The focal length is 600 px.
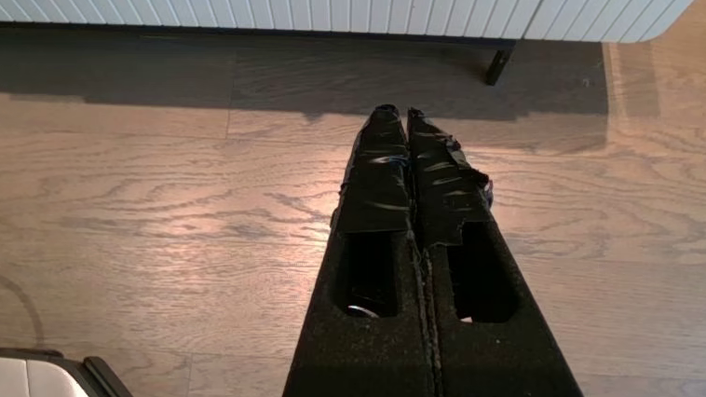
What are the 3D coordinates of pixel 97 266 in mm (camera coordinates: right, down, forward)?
(-298, 78, 700)

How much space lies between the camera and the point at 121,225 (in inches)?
28.08

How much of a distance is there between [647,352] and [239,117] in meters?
0.546

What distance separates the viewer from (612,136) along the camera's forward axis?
2.449ft

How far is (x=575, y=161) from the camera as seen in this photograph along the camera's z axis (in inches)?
29.01

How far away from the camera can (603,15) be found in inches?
23.54

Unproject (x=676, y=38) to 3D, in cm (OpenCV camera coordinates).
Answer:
(43.0, -21.2, 78.6)

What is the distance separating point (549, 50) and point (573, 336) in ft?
1.191

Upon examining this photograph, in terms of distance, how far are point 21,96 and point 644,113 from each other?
0.797 meters

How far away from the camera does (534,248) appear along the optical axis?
70.6cm

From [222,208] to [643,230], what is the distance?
1.636 feet

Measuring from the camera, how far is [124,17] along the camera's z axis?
642 millimetres

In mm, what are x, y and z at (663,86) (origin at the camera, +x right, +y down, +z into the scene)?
(400, -145, 766)

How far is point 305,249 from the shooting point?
27.76 inches

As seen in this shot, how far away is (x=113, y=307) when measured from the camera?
68.7cm

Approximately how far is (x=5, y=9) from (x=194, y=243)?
32.9cm

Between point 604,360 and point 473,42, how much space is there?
382 mm

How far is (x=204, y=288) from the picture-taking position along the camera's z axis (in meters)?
0.692
